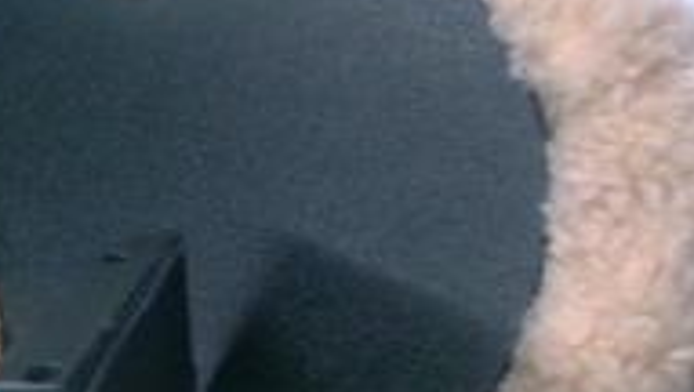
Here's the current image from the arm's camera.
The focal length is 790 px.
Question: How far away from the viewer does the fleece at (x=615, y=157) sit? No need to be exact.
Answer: 8 cm

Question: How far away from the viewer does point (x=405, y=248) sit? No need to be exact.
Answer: 9 cm

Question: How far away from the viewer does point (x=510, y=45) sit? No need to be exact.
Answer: 9 cm

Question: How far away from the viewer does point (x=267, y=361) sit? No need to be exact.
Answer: 10 cm

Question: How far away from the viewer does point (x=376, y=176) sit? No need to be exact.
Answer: 9 cm

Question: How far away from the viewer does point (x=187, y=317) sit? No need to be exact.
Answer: 9 cm

